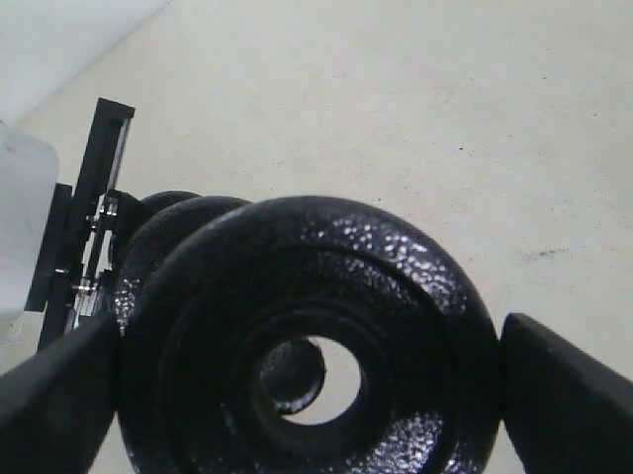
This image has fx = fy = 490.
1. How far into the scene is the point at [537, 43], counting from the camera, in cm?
40.3 centimetres
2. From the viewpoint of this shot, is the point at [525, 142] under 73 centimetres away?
yes
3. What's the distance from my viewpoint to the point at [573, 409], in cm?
8.7 centimetres
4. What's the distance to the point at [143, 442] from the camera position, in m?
0.110 metres
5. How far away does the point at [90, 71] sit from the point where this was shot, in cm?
82.4 centimetres
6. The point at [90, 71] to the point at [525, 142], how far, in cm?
73.3 centimetres
